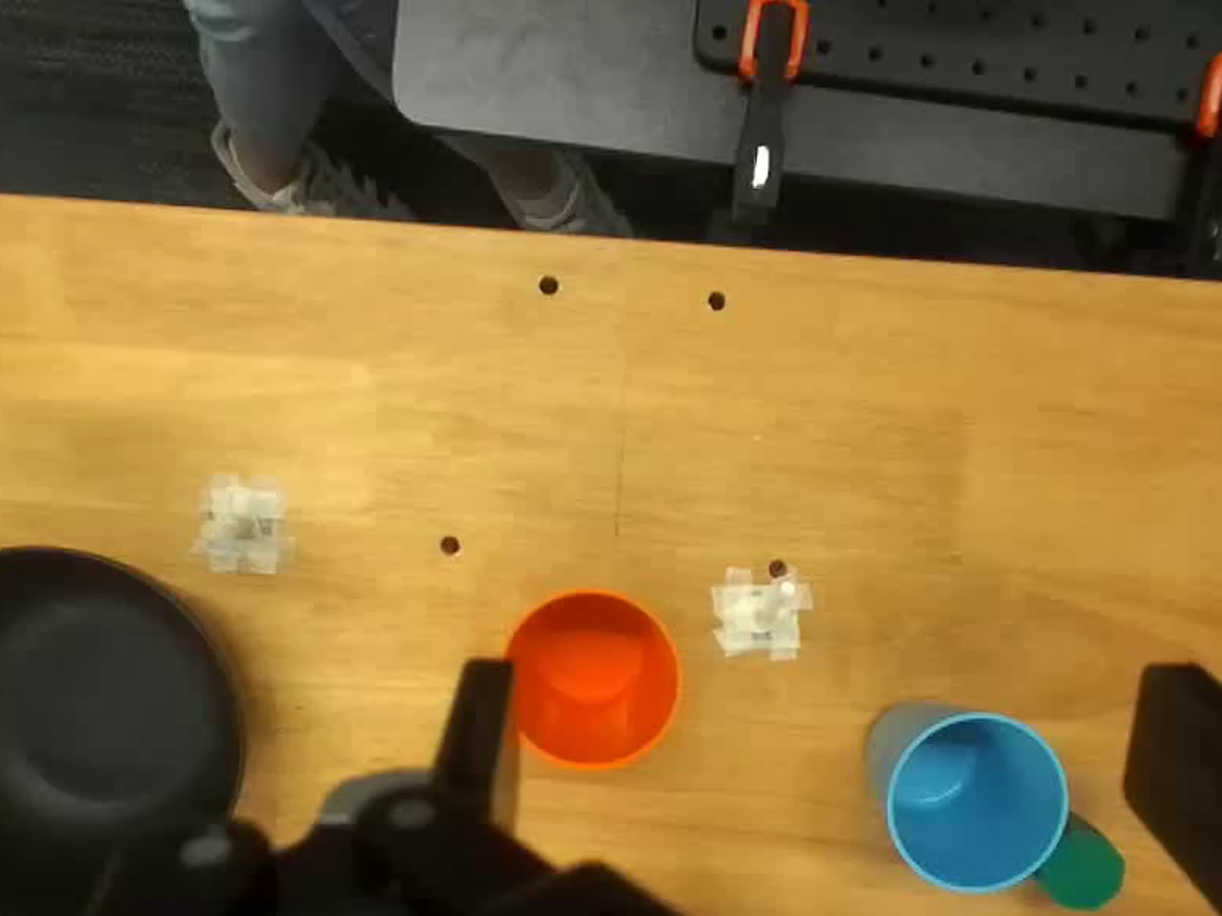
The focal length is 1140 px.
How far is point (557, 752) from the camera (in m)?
0.534
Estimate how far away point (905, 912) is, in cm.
57.8
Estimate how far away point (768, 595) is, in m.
0.560
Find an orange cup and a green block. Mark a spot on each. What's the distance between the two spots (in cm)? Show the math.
Orange cup: pixel (603, 685), depth ~ 56.2 cm
Green block: pixel (1083, 869), depth ~ 53.7 cm
Gap in the image plane ~ 24.1 cm
Depth gap = 56.2 - 53.7 = 2.5 cm
Distance = sqrt(gap in the image plane**2 + depth gap**2) = sqrt(24.1**2 + 2.5**2) = 24.2 cm
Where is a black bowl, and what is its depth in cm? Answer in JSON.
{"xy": [39, 732], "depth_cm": 55.6}
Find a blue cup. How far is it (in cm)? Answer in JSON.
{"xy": [979, 805], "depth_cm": 54.8}
